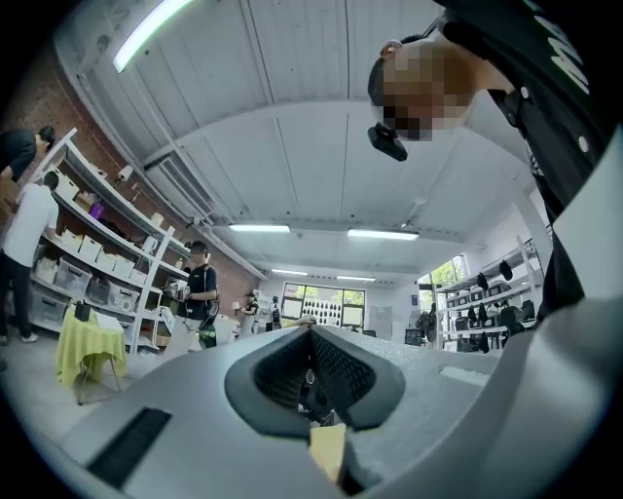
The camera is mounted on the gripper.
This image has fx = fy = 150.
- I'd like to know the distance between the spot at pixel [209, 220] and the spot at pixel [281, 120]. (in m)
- 2.76 m.
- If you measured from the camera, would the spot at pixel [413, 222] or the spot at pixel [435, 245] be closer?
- The spot at pixel [413, 222].
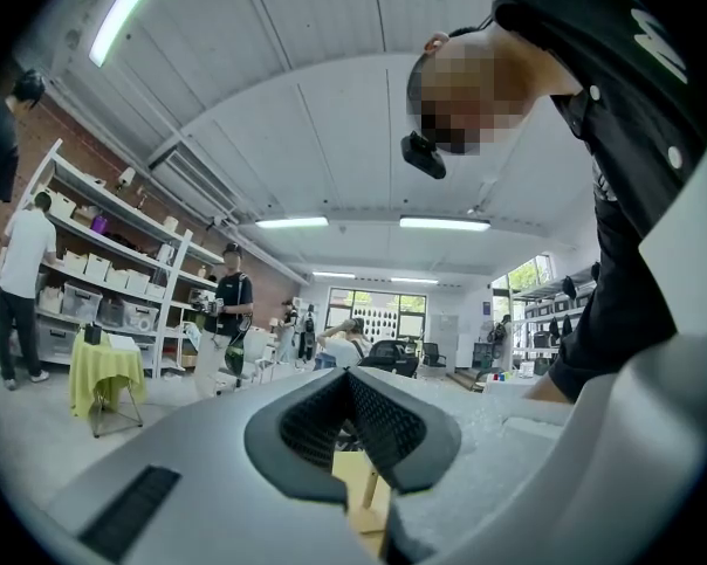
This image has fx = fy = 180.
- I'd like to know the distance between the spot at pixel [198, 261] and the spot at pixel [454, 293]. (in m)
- 7.17 m.
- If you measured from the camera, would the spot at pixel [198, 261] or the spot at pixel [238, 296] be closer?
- The spot at pixel [238, 296].
